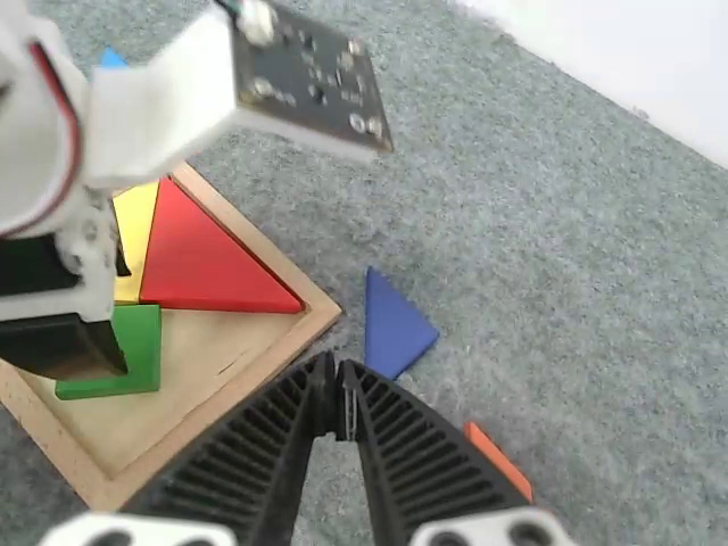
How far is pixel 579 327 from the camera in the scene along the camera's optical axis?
273mm

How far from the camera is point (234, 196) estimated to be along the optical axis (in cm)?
26.4

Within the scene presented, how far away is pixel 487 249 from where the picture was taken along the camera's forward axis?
11.18 inches

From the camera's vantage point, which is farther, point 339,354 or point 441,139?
point 441,139

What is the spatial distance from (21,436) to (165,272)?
0.265ft

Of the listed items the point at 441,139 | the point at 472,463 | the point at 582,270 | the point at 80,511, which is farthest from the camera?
the point at 441,139

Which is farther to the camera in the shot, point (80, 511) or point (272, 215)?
point (272, 215)

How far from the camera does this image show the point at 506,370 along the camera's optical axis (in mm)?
250

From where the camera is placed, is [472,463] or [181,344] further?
[181,344]

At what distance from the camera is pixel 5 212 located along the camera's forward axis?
102mm

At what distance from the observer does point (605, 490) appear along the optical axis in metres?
0.231

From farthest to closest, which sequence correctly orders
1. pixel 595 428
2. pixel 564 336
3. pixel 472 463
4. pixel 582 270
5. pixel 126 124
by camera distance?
pixel 582 270
pixel 564 336
pixel 595 428
pixel 126 124
pixel 472 463

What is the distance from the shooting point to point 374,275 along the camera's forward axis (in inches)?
9.90

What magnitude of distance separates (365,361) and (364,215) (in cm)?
8.4

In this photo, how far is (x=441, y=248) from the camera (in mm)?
277

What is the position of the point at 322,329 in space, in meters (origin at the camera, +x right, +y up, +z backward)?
(-0.024, -0.025, -0.231)

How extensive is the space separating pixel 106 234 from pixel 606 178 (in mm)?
303

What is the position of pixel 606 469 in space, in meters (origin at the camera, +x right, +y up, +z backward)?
(0.106, -0.090, -0.236)

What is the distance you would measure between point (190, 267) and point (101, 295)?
97 mm

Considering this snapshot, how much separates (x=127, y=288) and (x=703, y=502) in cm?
27.8

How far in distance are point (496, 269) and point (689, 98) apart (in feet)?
0.672

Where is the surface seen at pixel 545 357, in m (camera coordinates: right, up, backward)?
(0.085, -0.042, -0.258)

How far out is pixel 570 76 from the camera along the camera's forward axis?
382 mm
